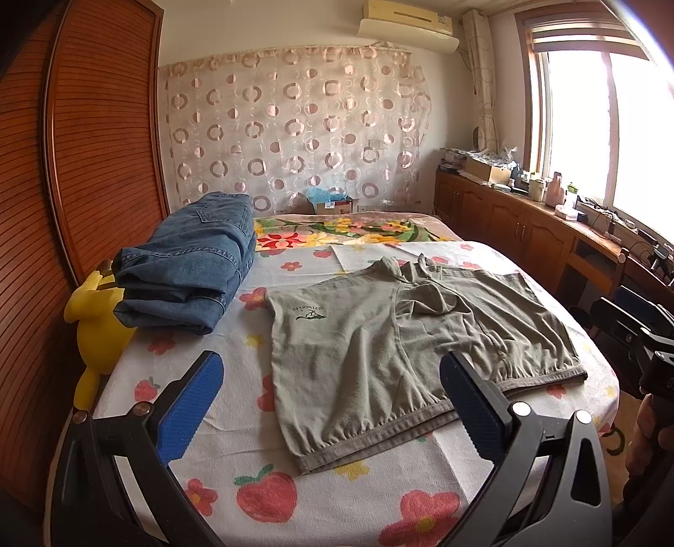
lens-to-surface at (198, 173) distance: 1.790 meters
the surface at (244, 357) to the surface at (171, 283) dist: 0.123 meters
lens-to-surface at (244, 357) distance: 0.268 meters
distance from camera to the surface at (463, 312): 0.323 meters
